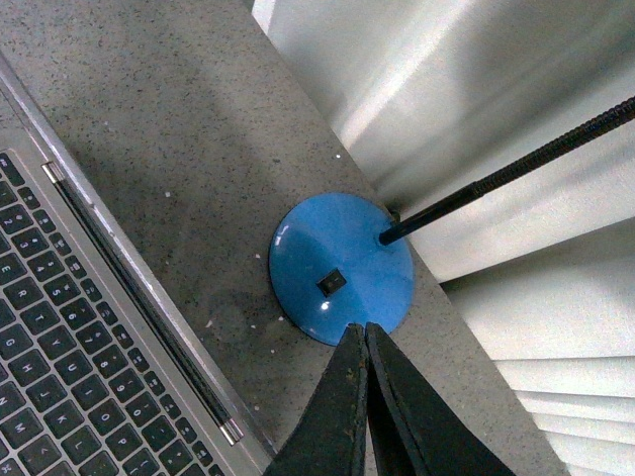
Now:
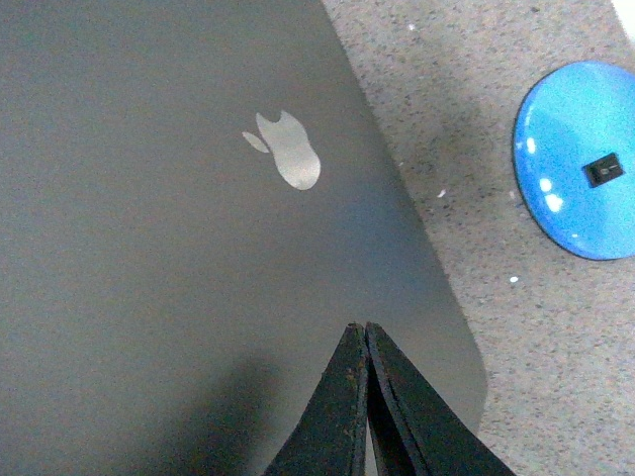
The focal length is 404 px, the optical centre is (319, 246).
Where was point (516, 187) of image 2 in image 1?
[276, 303]
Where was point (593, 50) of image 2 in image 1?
[330, 181]
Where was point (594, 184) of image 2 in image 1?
[326, 294]
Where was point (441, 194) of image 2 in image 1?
[208, 324]
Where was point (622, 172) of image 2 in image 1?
[344, 282]
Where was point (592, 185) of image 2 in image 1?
[325, 295]
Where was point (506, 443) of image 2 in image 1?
out of view
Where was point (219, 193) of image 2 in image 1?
out of view
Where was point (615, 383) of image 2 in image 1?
hidden
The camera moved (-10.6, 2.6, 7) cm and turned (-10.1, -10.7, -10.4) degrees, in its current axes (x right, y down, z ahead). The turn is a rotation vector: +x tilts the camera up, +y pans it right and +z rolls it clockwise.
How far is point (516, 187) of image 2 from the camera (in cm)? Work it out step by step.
In image 1: (276, 303)
Lens distortion: small
With the camera's turn undone = (276, 303) rotated by (10.1, 10.7, 10.4) degrees = (348, 230)
Shift in x = 348 - 516 = -168 px
Pixels from centre = 348 - 319 = 29 px
Depth = (focal length · move right - pixels from centre · move ahead) / shift = (404 · (-10.6) - 29 · 7) / (-168) = (-4282.4 - 203) / (-168) = -4485.4 / (-168) = 26.7 cm
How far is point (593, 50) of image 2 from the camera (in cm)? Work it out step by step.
In image 1: (330, 181)
Lens distortion: small
With the camera's turn undone = (330, 181) rotated by (10.1, 10.7, 10.4) degrees = (428, 113)
Shift in x = 428 - 593 = -165 px
Pixels from centre = 428 - 319 = 109 px
Depth = (focal length · move right - pixels from centre · move ahead) / shift = (404 · (-10.6) - 109 · 7) / (-165) = (-4282.4 - 763) / (-165) = -5045.4 / (-165) = 30.6 cm
